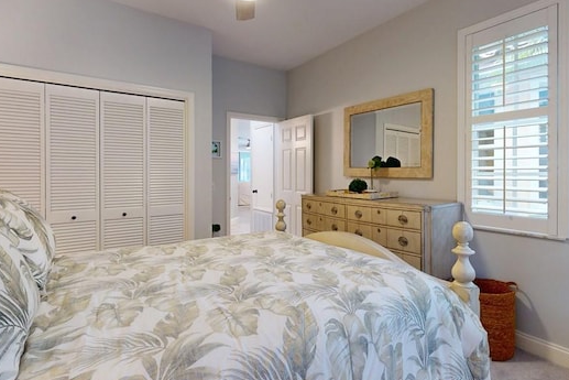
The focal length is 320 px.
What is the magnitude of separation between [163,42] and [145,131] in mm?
929

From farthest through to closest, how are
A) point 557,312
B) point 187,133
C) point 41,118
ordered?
point 187,133 → point 41,118 → point 557,312

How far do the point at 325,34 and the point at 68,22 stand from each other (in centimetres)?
247

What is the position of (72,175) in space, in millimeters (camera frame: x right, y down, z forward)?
(-1858, -134, 2913)

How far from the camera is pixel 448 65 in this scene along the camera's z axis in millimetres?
2647

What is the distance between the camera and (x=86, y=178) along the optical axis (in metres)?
2.98

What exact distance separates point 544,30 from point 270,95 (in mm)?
3409

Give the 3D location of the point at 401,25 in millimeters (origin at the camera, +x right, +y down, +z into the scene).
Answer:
(1168, -1637, 3035)

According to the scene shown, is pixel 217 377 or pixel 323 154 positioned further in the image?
pixel 323 154

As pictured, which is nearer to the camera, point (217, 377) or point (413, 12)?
point (217, 377)

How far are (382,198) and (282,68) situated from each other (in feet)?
9.19

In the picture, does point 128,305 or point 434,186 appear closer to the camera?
point 128,305

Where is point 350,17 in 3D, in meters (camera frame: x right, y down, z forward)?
(0.67, -1.75, 3.10)

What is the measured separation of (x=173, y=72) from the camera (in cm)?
332

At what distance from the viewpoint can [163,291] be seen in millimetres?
1244

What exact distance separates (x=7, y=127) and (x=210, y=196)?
5.92 ft

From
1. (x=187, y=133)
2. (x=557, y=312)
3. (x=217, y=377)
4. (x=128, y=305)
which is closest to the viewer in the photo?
(x=217, y=377)

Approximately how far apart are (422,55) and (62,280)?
10.2ft

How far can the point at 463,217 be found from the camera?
2554 millimetres

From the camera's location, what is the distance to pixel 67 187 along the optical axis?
2.90 m

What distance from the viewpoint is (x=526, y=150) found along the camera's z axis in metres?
2.15

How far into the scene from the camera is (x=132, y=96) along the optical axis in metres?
3.16

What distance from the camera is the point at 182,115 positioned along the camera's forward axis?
11.3ft
